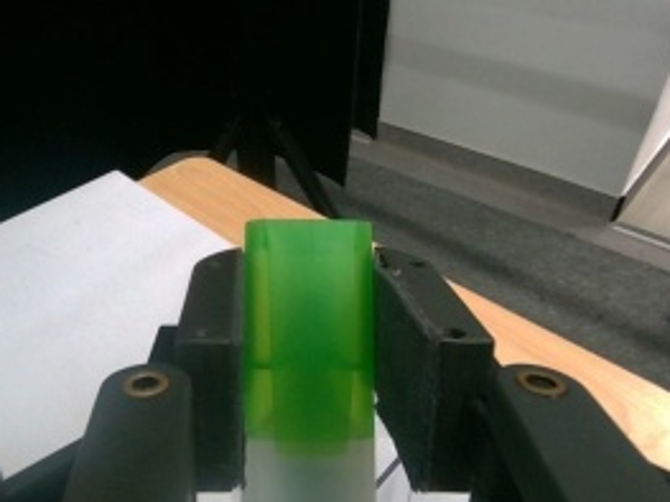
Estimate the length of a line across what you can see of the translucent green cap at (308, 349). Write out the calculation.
True span ≈ 3.6 cm
Endpoints: (308, 222), (308, 452)
Apparent span = 452 − 222 = 230 px
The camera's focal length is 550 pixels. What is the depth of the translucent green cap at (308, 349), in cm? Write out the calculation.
Depth = focal length × true span ÷ apparent span = 550 × 3.6 ÷ 230 = 8.6 cm
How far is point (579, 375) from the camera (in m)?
0.348
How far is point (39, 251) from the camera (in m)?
0.448
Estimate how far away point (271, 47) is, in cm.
144.0
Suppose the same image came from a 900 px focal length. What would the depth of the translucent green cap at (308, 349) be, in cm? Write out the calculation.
Depth = focal length × true span ÷ apparent span = 900 × 3.6 ÷ 230 = 14.1 cm
